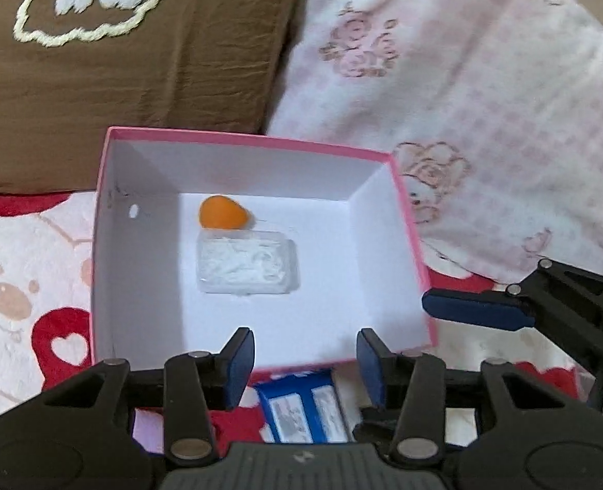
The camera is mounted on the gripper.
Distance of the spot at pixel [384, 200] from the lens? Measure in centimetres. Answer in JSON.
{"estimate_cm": 40}
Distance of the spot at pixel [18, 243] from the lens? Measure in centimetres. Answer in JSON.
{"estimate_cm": 31}
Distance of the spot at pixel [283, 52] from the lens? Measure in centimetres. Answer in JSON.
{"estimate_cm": 37}
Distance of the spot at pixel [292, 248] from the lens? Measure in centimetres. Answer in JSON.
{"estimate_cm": 43}
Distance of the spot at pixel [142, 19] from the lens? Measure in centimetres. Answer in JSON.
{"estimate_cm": 26}
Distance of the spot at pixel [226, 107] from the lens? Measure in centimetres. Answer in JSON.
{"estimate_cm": 34}
